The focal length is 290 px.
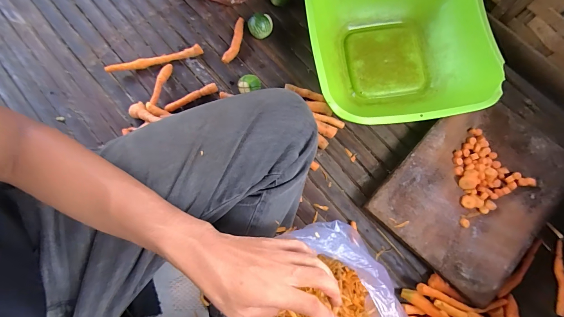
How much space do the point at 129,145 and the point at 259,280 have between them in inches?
9.24

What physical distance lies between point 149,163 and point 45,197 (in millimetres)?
105

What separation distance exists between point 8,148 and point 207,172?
19.2 centimetres

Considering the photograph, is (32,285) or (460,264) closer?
(32,285)

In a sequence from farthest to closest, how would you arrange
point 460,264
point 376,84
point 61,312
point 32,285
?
1. point 376,84
2. point 460,264
3. point 61,312
4. point 32,285

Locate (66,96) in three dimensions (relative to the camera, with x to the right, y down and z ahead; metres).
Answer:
(-0.398, -0.114, 0.540)

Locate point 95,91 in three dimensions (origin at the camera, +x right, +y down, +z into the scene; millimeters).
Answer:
(-346, -125, 542)

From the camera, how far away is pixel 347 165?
511 mm

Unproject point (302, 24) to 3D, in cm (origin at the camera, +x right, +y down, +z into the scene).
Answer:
(4.0, -25.9, 56.3)

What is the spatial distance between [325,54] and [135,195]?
39.6 cm

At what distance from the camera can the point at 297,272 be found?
29.1 cm

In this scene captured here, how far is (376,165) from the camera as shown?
1.674 ft

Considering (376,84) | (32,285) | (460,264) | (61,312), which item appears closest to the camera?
(32,285)

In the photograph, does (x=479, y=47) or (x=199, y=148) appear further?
(x=479, y=47)

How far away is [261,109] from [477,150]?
0.37 m

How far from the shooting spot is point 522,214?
0.46 m

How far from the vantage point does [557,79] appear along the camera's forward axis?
19.65 inches

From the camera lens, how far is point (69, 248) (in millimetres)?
339

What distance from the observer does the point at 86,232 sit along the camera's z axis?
1.129 ft

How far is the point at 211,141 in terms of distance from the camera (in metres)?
0.36

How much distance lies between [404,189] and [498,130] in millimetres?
195

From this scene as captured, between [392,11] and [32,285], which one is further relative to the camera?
[392,11]

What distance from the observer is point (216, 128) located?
0.36 m
